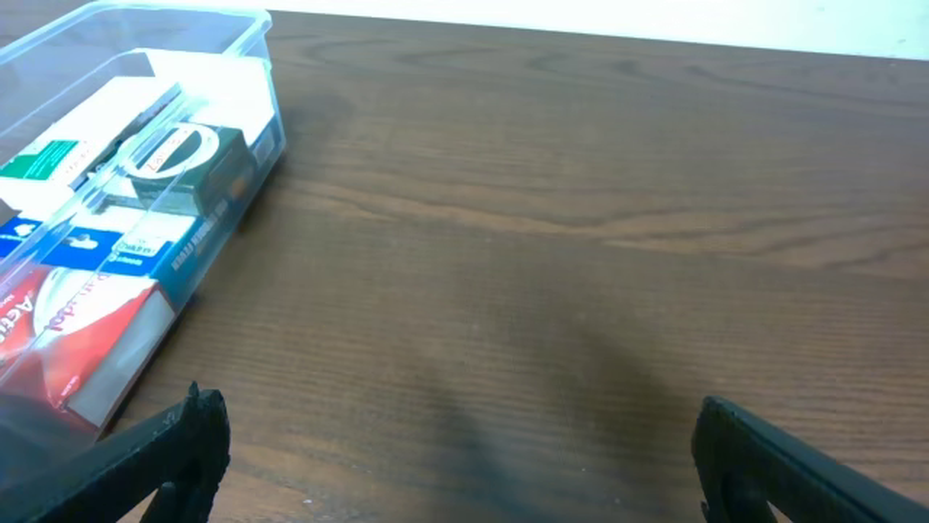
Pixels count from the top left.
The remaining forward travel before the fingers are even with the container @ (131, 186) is 0.191 m.
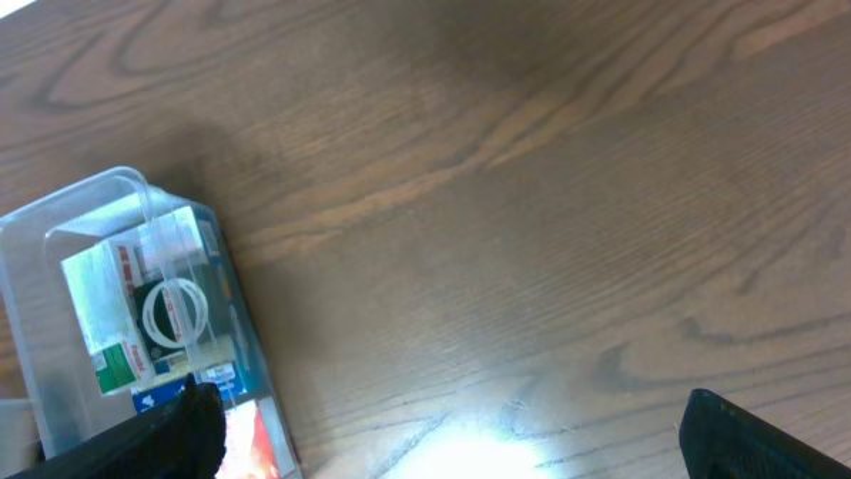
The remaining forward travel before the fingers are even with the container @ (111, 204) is 0.281 m.
